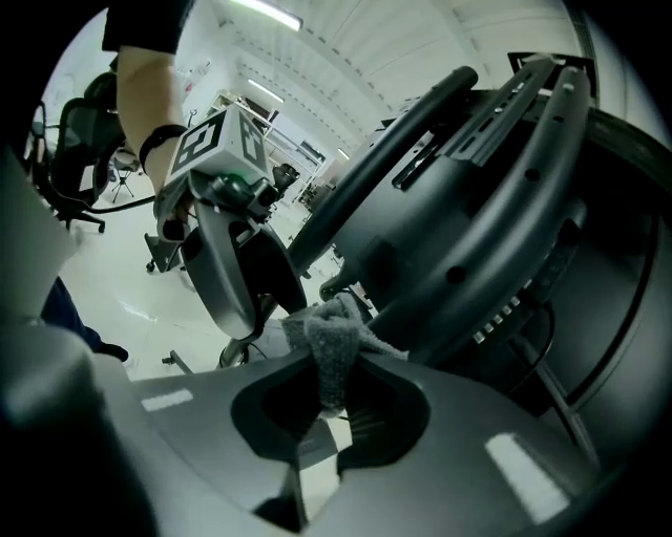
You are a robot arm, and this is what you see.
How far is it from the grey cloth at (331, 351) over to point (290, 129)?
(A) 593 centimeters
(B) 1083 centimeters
(A) 593 centimeters
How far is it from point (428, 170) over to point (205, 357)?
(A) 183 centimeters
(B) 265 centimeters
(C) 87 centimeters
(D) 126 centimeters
(D) 126 centimeters
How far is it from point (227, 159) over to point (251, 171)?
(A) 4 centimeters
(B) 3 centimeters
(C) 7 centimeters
(B) 3 centimeters
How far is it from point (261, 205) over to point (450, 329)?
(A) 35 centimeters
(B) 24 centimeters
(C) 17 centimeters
(B) 24 centimeters
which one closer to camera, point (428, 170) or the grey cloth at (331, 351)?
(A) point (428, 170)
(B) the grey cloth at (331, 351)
(B) the grey cloth at (331, 351)
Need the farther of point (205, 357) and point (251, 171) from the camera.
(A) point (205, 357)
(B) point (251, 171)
(A) point (205, 357)
